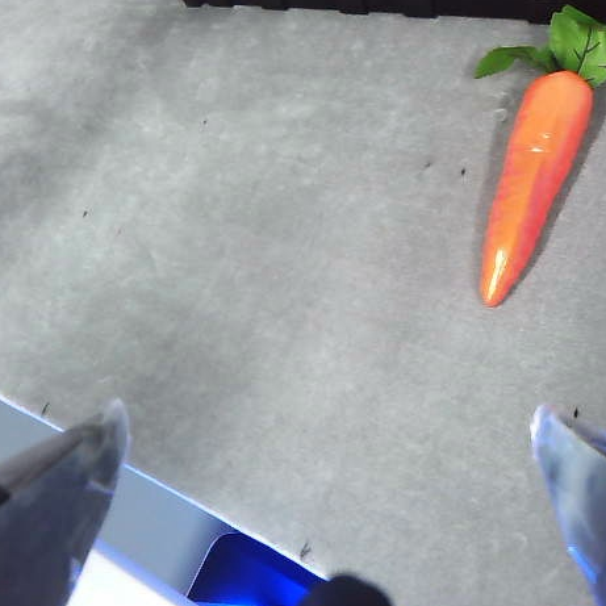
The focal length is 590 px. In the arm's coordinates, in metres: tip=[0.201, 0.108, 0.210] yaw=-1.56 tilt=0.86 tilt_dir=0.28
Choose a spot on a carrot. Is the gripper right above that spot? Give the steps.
Carrot: at (535, 179)
Spot straight below the gripper: (444, 522)
Error right in the picture ≈ 0.068 m
Error up in the picture ≈ 0.174 m
Picture right, in the arm's axes = (cos(yaw), sin(yaw)) = (cos(-1.56), sin(-1.56)) = (0.011, -1.000)
Picture up, in the arm's axes = (-sin(yaw), cos(yaw)) = (1.000, 0.011)
Move = error right × picture right + error up × picture up = 0.068 × (0.011, -1.000) + 0.174 × (1.000, 0.011) = (0.175, -0.066) m
Target = tip + move = (0.201, 0.108) + (0.175, -0.066) = (0.376, 0.042) m
Distance to move = √(0.175² + (-0.066)²) = 0.187 m
Lined up (within 0.02 m)? 0.187 ≥ 0.02, so no
